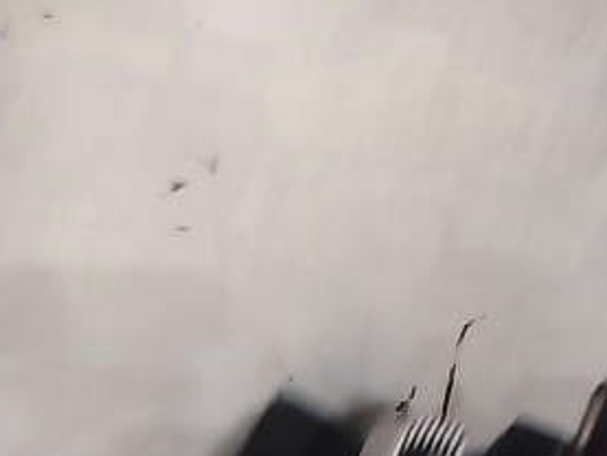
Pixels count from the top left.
| distance between pixel (399, 303) and pixel (601, 29) (millimetres) | 130 |
| pixel (99, 321) depth beyond pixel (112, 33) (millimetres) | 41 |
| measured distance pixel (99, 321) to pixel (112, 33) (millimetres) | 94 |
